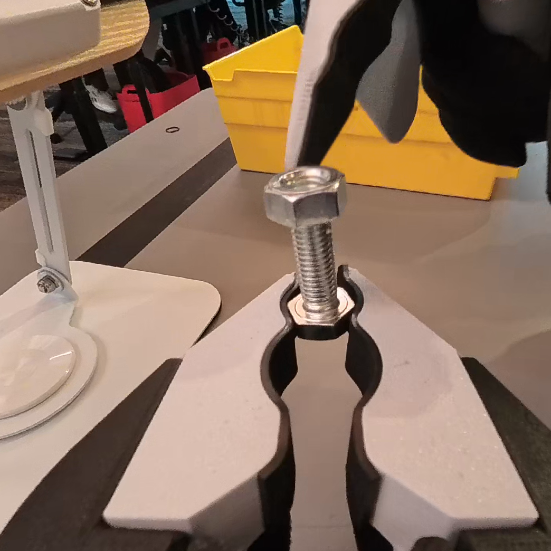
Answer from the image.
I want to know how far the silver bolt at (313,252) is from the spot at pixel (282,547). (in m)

Close to 0.141 metres.

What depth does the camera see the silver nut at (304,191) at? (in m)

Its depth is about 0.091 metres.

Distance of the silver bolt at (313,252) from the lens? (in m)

It's about 0.101 metres away.

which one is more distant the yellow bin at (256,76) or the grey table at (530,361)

The yellow bin sits farther back.

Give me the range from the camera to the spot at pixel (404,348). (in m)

Depth: 0.093 metres.

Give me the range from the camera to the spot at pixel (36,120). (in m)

It's about 0.237 metres away.

